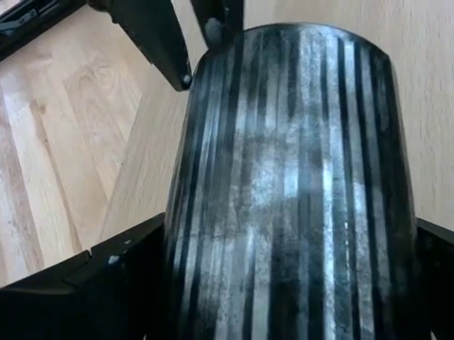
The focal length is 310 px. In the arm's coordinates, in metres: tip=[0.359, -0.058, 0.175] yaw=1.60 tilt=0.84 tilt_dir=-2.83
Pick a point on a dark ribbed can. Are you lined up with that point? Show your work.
Dark ribbed can: at (291, 267)
Going straight down, the gripper lands at: (279, 224)
Gap right in the picture ~ 0.010 m
Gap up in the picture ~ -0.020 m
Picture right, in the arm's axes = (cos(yaw), sin(yaw)) = (cos(1.60), sin(1.60)) = (-0.029, 1.000)
Picture up, in the arm's axes = (-sin(yaw), cos(yaw)) = (-1.000, -0.029)
Move = gap right * picture right + gap up * picture up = 0.010 * (-0.029, 1.000) + (-0.020) * (-1.000, -0.029) = (0.020, 0.011) m
New position = tip + move = (0.359, -0.058) + (0.020, 0.011) = (0.379, -0.047) m
Length of the move = sqrt(0.020**2 + 0.011**2) = 0.023 m
Lined up (within 0.02 m)? 0.023 >= 0.02, so no
